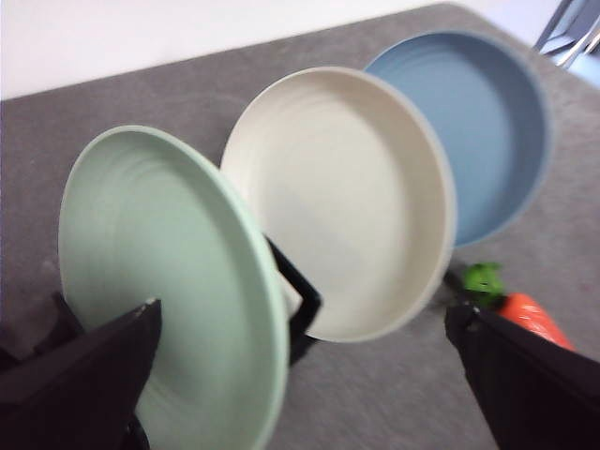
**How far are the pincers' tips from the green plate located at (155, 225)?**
Approximately 0.166 metres.

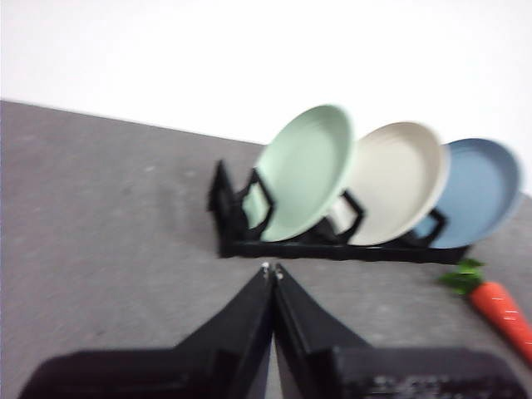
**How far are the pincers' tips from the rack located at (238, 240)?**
Approximately 0.346 metres.

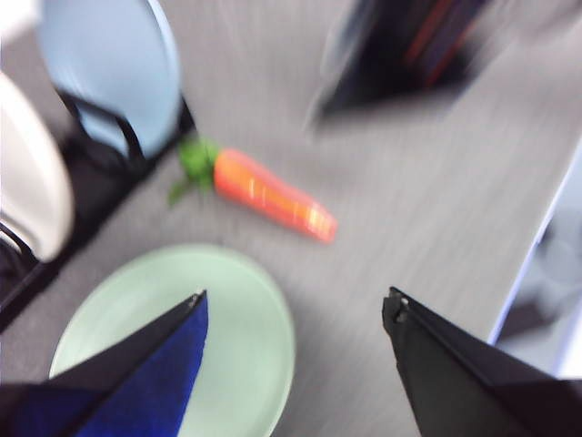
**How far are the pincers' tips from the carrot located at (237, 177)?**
Approximately 0.299 metres.

